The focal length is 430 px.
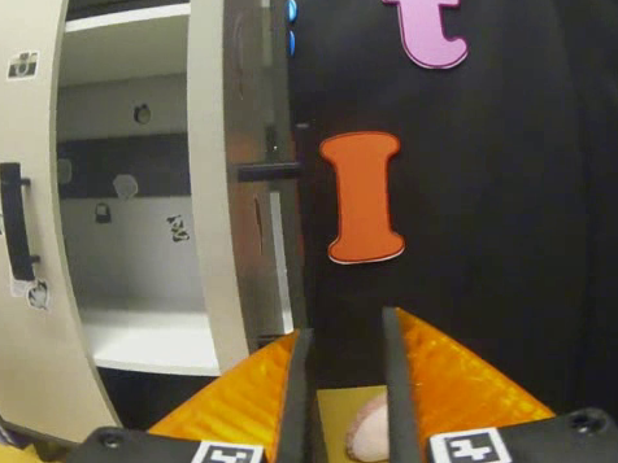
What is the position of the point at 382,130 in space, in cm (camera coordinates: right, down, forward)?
(16.2, -25.1, 88.4)

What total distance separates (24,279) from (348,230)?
0.665 m

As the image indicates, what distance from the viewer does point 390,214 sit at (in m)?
0.907

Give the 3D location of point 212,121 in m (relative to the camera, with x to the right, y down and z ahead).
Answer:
(-0.040, -0.050, 0.163)

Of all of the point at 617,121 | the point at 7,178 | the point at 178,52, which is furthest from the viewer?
the point at 617,121

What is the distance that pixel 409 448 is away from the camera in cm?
7.4

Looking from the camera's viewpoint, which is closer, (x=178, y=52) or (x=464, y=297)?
(x=178, y=52)

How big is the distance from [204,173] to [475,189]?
84.2 centimetres

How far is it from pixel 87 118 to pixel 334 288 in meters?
0.652

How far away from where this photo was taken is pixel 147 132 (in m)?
0.696

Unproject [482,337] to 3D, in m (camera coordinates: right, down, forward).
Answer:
(0.407, 0.310, 0.926)

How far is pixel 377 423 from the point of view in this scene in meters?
0.648

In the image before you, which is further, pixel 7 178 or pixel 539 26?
pixel 539 26

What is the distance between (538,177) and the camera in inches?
34.56

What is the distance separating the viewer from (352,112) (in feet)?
2.887

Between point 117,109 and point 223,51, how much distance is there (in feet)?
2.077

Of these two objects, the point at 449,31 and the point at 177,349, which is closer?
the point at 177,349

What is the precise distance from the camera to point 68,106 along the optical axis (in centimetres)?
67.7

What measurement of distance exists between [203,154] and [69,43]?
445 millimetres

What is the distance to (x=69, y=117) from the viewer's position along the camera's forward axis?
68.1 cm

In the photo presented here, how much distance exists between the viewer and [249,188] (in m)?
0.236

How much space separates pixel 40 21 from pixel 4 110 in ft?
0.436

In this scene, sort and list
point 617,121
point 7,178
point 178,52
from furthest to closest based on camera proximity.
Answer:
point 617,121, point 178,52, point 7,178
